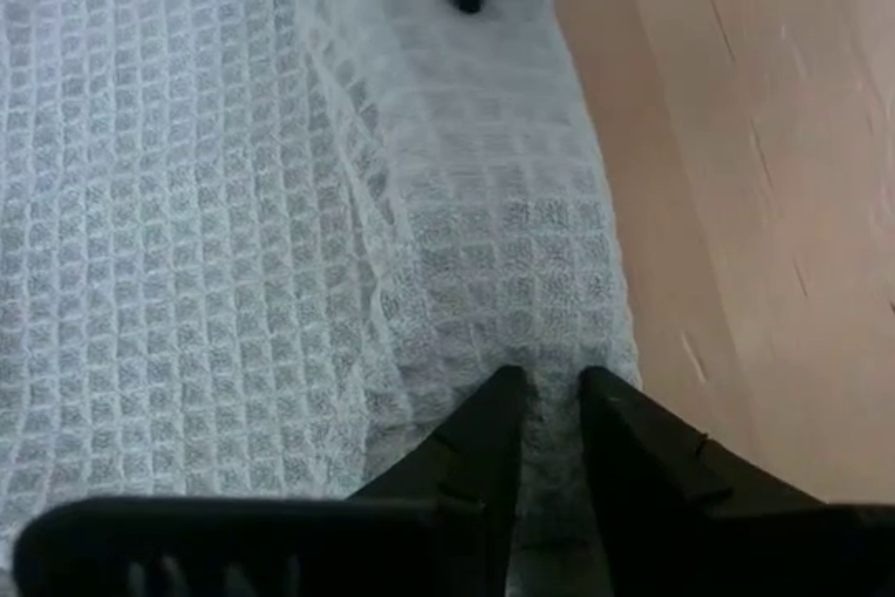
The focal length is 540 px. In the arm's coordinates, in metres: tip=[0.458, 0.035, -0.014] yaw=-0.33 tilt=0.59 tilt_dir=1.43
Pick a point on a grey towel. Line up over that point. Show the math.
Grey towel: at (539, 359)
Spot straight below the gripper: (551, 397)
Offset right in the image ≈ -0.001 m
Offset up in the image ≈ 0.007 m
Image right, in the arm's axes = (cos(yaw), sin(yaw)) = (cos(-0.33), sin(-0.33)) = (0.946, -0.324)
Image up, in the arm's axes = (-sin(yaw), cos(yaw)) = (0.324, 0.946)
Move = offset right × image right + offset up × image up = -0.001 × (0.946, -0.324) + 0.007 × (0.324, 0.946) = (0.001, 0.007) m
New position = tip + move = (0.458, 0.035) + (0.001, 0.007) = (0.459, 0.042) m
Distance to move = √(0.001² + 0.007²) = 0.007 m
Already lined up (within 0.02 m)? 0.007 < 0.02, so yes
